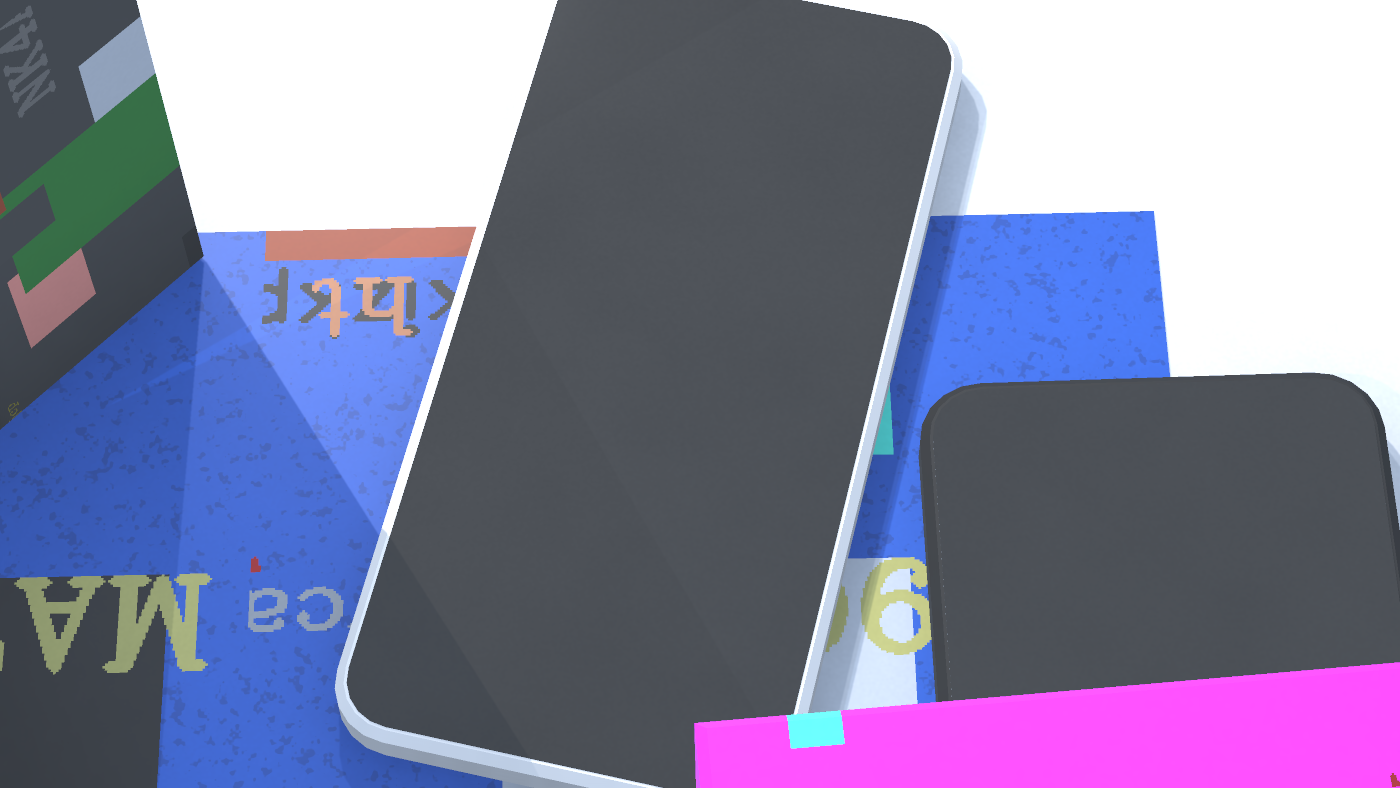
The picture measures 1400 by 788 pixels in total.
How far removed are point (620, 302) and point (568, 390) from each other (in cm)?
1.8

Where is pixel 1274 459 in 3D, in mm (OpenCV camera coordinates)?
(92, 10, 552)

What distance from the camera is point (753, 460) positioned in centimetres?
55.2

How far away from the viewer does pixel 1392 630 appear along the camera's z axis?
0.537 meters

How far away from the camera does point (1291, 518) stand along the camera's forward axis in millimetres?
546

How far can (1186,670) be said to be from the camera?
53.4 centimetres

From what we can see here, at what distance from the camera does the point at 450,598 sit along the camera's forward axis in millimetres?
541

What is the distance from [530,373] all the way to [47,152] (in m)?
0.087

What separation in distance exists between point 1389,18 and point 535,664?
0.193m

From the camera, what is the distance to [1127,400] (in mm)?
557

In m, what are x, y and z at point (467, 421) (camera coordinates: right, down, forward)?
(-0.037, 0.004, 0.556)

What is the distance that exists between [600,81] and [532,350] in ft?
0.176

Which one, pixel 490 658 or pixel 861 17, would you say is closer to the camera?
pixel 490 658

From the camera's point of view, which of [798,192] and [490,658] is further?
[798,192]

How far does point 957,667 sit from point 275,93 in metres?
0.160

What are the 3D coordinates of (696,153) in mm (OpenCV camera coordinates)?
(-1, -40, 580)

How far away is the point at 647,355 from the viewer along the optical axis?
0.562 metres

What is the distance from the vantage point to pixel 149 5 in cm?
60.6

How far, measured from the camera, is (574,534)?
21.51 inches

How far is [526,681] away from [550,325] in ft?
0.208
